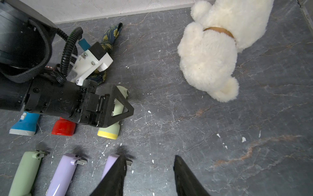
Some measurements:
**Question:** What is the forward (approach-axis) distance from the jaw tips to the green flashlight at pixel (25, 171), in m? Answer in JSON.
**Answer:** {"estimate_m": 0.093}

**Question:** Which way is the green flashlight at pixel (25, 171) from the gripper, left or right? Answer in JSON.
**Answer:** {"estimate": "left"}

